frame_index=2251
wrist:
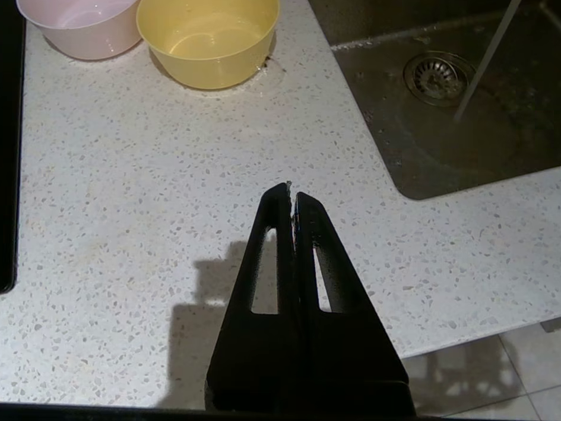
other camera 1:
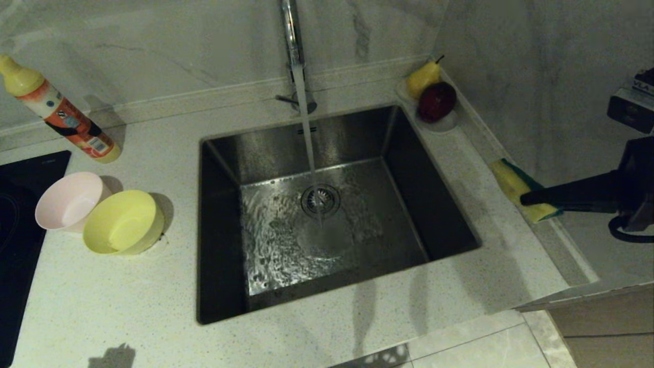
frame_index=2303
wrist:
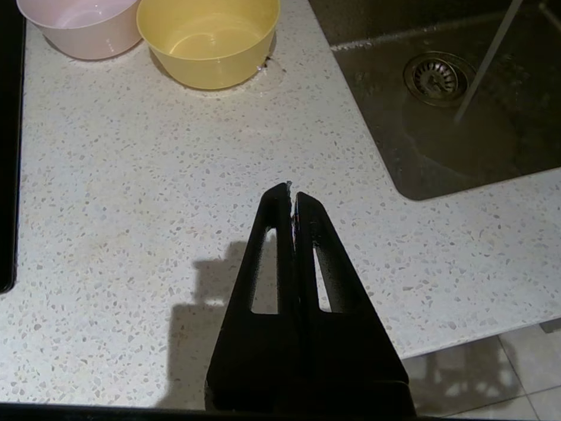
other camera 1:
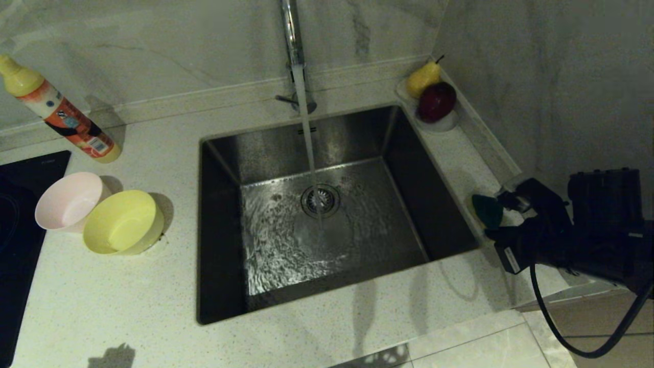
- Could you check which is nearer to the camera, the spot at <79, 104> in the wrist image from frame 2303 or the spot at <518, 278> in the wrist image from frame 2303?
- The spot at <518, 278> in the wrist image from frame 2303.
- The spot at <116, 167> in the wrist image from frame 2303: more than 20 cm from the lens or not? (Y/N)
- Y.
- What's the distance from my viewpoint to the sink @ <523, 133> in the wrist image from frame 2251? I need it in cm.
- Approximately 62.0 cm.
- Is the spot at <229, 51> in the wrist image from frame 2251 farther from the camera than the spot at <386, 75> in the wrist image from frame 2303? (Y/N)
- N.
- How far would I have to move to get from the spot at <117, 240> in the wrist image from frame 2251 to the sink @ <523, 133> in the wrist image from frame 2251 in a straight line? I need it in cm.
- Approximately 61.3 cm.
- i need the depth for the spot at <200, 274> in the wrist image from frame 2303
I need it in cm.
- Approximately 27.6 cm.
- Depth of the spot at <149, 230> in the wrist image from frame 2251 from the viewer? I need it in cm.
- Approximately 29.0 cm.
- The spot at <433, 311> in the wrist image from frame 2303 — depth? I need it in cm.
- Approximately 26.6 cm.
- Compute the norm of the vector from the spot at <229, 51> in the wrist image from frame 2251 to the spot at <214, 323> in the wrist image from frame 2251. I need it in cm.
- Approximately 25.3 cm.
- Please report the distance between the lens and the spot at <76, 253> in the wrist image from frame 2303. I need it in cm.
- Approximately 28.1 cm.
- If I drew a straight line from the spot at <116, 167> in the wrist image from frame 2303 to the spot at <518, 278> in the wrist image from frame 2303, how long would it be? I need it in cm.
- Approximately 31.3 cm.
